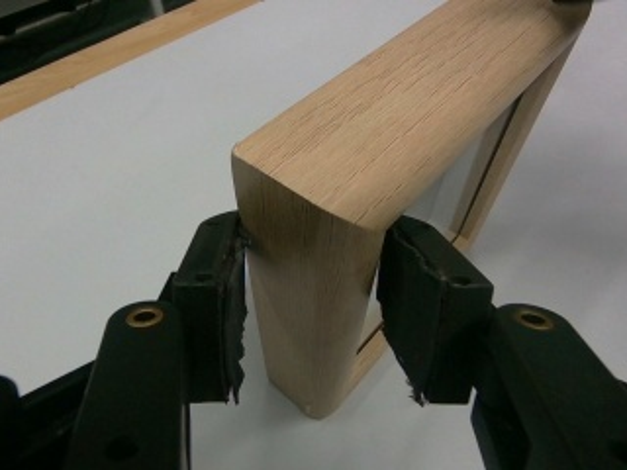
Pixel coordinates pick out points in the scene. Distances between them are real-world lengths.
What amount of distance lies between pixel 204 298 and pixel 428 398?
0.045 metres

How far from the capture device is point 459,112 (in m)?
0.092

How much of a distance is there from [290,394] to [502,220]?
0.144 meters

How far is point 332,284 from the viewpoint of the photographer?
0.090m

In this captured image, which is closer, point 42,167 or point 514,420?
point 514,420

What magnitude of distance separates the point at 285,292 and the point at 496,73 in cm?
7.0

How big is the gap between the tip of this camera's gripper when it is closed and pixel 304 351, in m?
0.032

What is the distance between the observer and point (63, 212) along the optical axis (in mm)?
234

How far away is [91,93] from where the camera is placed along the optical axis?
1.029 ft

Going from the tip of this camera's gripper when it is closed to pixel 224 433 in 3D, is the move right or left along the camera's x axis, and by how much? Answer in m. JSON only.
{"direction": "left", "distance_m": 0.034}

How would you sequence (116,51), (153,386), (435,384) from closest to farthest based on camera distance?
(153,386) → (435,384) → (116,51)

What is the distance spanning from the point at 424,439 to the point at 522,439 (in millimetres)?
108

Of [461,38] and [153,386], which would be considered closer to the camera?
[153,386]

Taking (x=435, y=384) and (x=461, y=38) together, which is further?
(x=461, y=38)

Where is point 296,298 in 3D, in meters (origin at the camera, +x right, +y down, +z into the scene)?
(-0.004, 0.015, 0.100)

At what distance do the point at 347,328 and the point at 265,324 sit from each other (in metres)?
0.040

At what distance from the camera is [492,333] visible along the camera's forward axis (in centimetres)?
7.2

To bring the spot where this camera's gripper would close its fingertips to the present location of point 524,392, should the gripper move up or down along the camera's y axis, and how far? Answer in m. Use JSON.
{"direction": "down", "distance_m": 0.019}

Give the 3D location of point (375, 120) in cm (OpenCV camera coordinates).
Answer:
(1.3, -2.4, 9.0)

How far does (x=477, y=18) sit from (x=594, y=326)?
5.70 inches

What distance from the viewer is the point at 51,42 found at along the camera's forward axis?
66.62 inches

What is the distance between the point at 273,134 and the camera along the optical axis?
8.6 centimetres

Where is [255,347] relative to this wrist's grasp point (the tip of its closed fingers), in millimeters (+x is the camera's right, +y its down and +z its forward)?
(-25, 47, 72)

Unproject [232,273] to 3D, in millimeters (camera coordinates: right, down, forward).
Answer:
(-16, 7, 81)

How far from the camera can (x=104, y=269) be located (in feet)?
0.686

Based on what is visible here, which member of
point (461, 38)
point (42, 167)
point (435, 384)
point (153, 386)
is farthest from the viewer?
point (42, 167)

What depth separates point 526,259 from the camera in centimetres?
21.5
